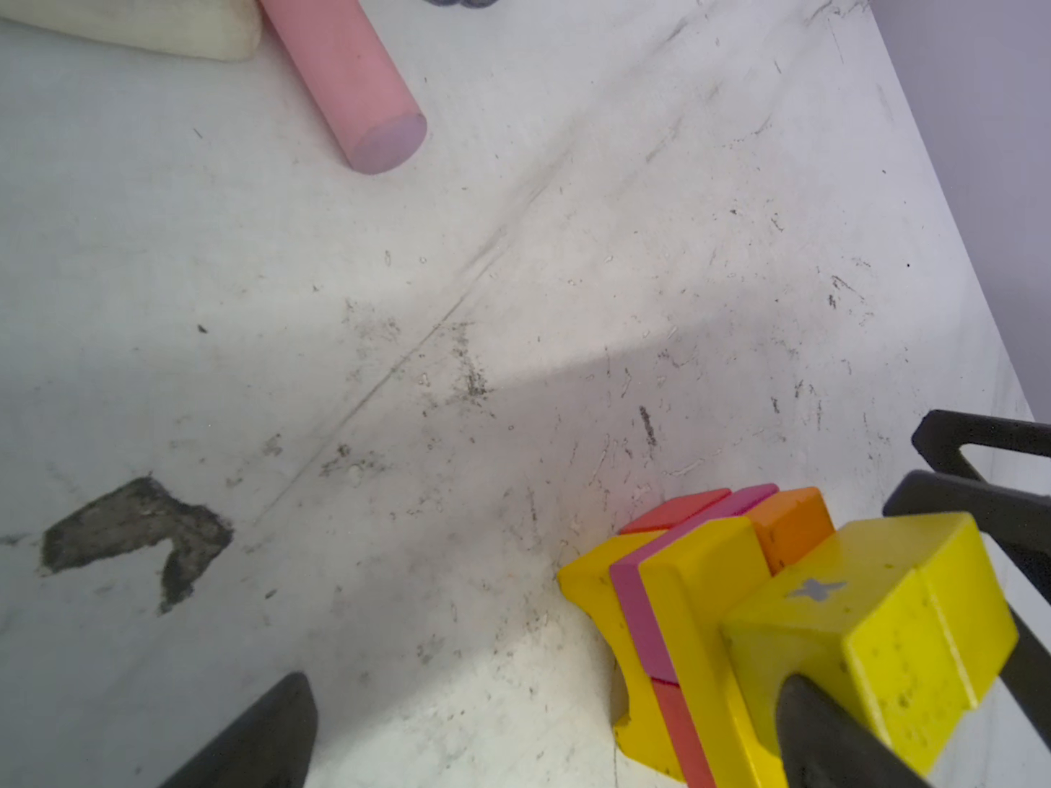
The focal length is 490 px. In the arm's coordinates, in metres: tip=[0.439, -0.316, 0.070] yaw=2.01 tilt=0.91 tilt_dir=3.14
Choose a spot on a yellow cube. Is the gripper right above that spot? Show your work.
Yellow cube: at (875, 637)
Where the gripper would land: (459, 678)
Error right in the picture ~ 0.047 m
Error up in the picture ~ 0.012 m
Picture right, in the arm's axes = (cos(yaw), sin(yaw)) = (cos(2.01), sin(2.01)) = (-0.425, 0.905)
Picture up, in the arm's axes = (-sin(yaw), cos(yaw)) = (-0.905, -0.425)
Move = error right * picture right + error up * picture up = 0.047 * (-0.425, 0.905) + 0.012 * (-0.905, -0.425) = (-0.031, 0.037) m
Target = tip + move = (0.439, -0.316) + (-0.031, 0.037) = (0.408, -0.279) m
Length of the move = sqrt((-0.031)**2 + 0.037**2) = 0.048 m
Lined up (within 0.02 m)? 0.048 >= 0.02, so no
